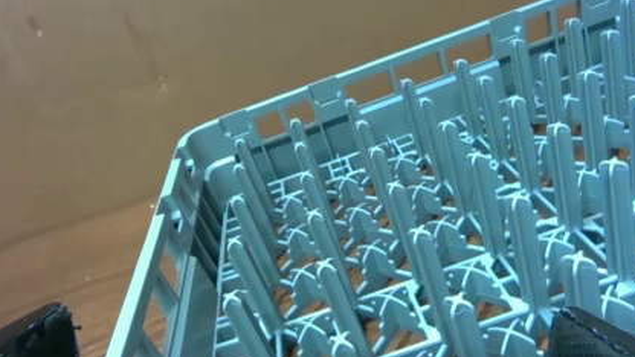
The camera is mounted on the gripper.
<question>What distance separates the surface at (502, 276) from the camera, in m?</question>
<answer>0.335 metres</answer>
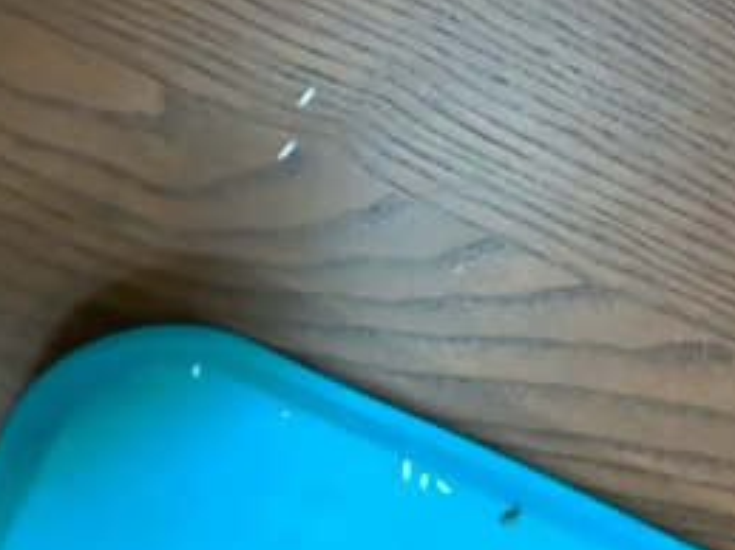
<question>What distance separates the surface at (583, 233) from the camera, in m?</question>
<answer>0.273 metres</answer>
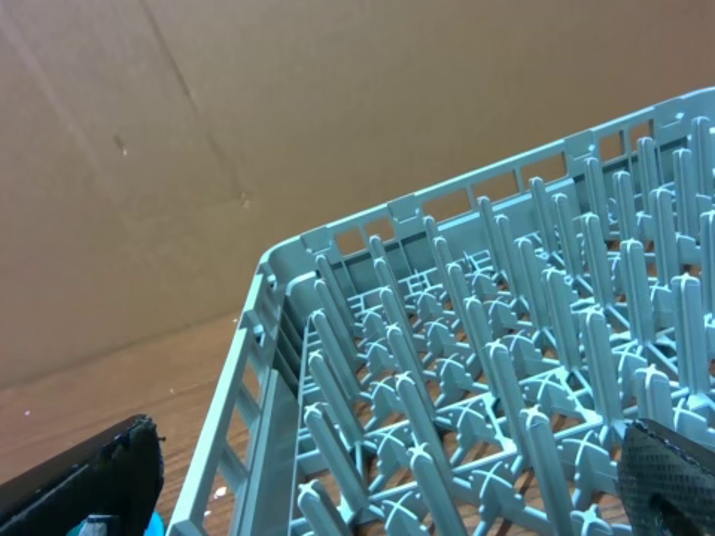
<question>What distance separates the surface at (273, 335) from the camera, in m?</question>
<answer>0.416 metres</answer>
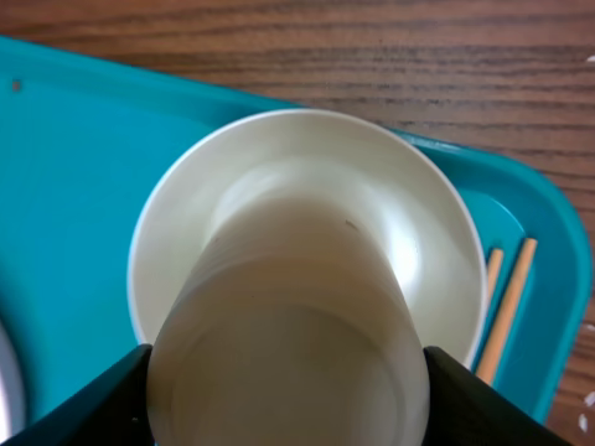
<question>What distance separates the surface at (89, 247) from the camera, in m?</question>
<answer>0.193 metres</answer>
